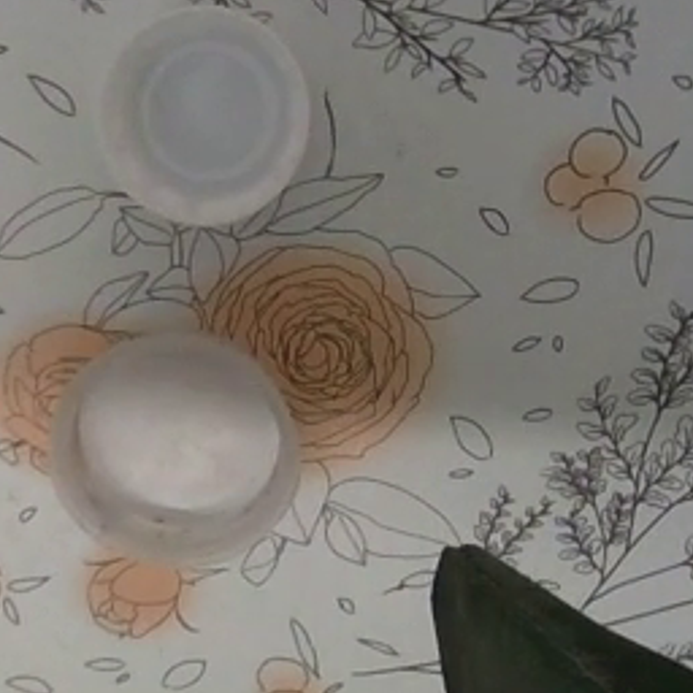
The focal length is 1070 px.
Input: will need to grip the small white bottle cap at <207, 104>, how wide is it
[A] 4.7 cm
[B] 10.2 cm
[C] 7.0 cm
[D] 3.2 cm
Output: D
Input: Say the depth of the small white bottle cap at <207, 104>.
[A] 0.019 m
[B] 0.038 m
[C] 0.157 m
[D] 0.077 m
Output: C
